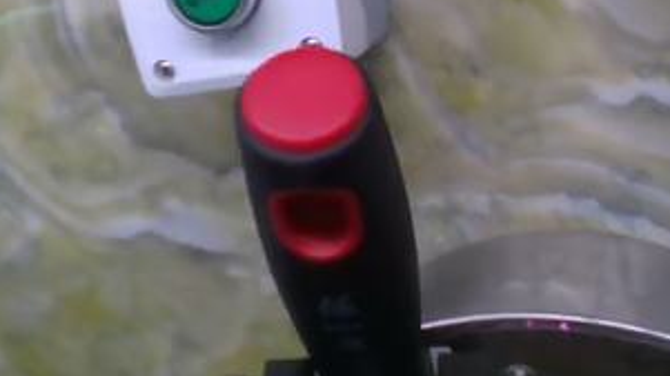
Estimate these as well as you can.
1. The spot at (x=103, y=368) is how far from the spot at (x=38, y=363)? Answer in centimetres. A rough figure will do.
3 centimeters
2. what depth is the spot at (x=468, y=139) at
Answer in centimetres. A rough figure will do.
39 centimeters
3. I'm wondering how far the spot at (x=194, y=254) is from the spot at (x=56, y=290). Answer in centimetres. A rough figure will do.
7 centimeters
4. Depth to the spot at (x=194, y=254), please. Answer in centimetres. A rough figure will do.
44 centimeters
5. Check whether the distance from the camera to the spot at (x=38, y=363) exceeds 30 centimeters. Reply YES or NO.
YES
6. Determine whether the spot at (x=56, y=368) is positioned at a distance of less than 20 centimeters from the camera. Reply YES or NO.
NO
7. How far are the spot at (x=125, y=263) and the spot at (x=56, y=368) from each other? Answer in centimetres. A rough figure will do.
7 centimeters
